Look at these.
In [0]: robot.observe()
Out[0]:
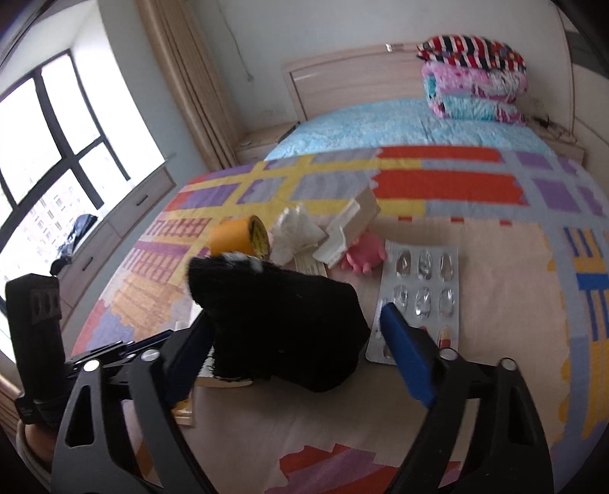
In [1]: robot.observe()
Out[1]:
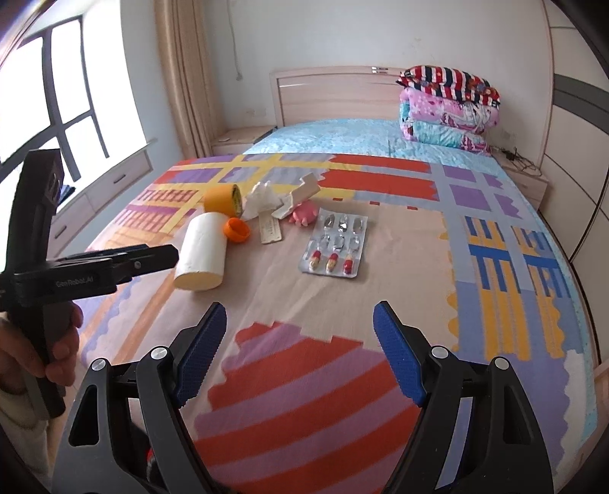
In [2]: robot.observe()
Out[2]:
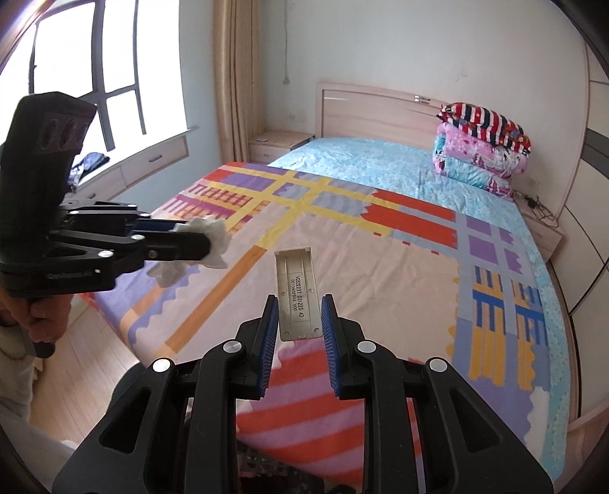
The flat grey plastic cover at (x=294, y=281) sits 138 mm from the camera.
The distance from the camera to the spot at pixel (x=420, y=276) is 302 mm.
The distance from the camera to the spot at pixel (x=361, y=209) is 426 mm.
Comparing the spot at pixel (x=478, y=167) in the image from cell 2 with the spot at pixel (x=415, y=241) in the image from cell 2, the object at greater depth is the spot at pixel (x=478, y=167) in the image from cell 2.
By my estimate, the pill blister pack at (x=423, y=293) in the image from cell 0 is 147 mm from the camera.
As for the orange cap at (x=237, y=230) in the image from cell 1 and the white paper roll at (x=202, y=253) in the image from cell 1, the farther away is the orange cap.
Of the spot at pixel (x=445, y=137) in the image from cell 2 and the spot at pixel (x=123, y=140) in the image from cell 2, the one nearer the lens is the spot at pixel (x=445, y=137) in the image from cell 2.
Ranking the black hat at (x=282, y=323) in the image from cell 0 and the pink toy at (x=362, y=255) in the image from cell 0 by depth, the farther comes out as the pink toy.
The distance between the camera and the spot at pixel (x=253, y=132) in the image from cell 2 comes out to 1992 mm.
